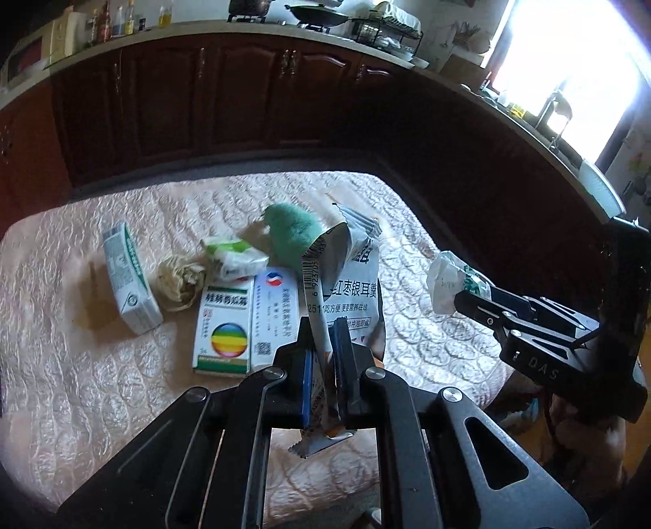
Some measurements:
Tell me the distance between the camera and the rainbow-marked box at (223, 325).
=> Approximately 212 millimetres.
Tell me the distance between the camera and the blue-logo box at (272, 318).
=> Approximately 238 millimetres.
Tell me the distance between the camera and pixel (328, 368).
=> Approximately 96 millimetres.
Tell me the distance between the camera and pixel (462, 186).
=> Approximately 1191 millimetres.
Tell me the distance between the camera and pixel (236, 360).
=> Approximately 197 millimetres.
Tell me the distance between the camera and pixel (268, 392).
=> Approximately 71 millimetres.
